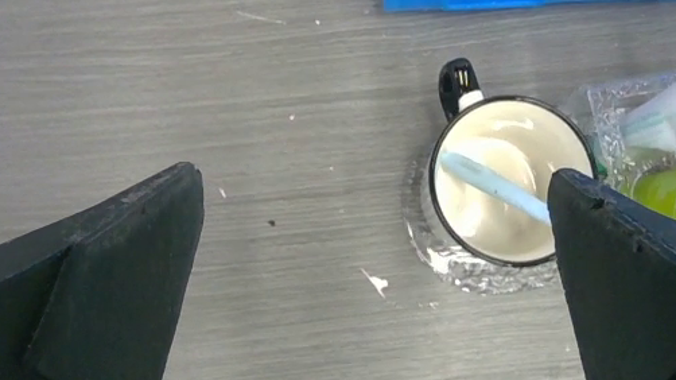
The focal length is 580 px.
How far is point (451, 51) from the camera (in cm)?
42.2
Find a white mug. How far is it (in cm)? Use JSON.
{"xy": [508, 131], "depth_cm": 31.1}
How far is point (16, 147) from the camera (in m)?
0.402
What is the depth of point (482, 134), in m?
0.310
